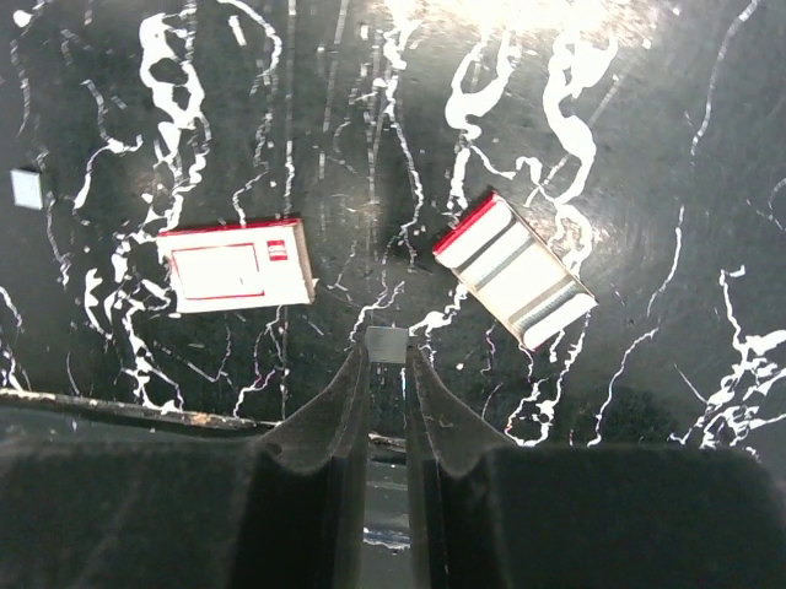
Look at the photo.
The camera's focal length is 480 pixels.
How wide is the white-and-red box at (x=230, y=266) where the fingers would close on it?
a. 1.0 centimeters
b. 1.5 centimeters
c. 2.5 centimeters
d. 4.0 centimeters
d. 4.0 centimeters
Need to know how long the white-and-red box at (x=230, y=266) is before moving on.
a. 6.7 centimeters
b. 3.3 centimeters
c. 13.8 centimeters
a. 6.7 centimeters
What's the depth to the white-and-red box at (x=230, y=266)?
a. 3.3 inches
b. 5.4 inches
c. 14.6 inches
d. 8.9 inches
d. 8.9 inches
